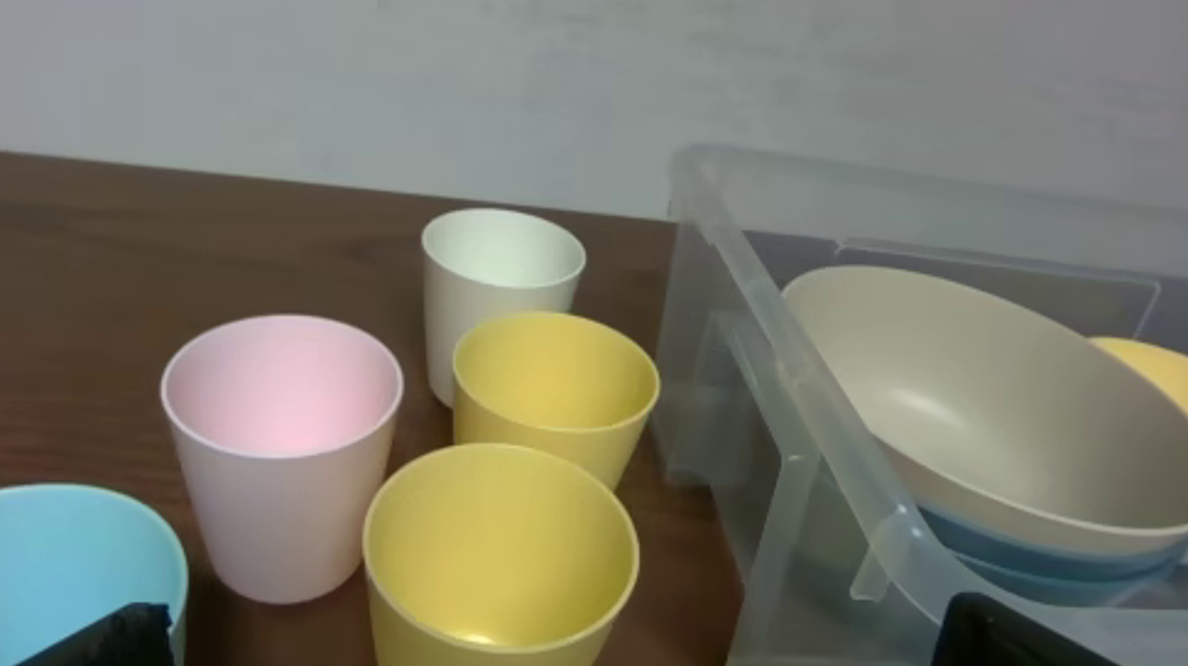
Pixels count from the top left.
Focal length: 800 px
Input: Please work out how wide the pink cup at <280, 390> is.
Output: 0.062 metres
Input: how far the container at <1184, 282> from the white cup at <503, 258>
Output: 0.374 metres
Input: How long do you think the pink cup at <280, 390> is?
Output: 0.101 metres
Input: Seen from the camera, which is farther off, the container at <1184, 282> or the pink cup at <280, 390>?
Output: the container
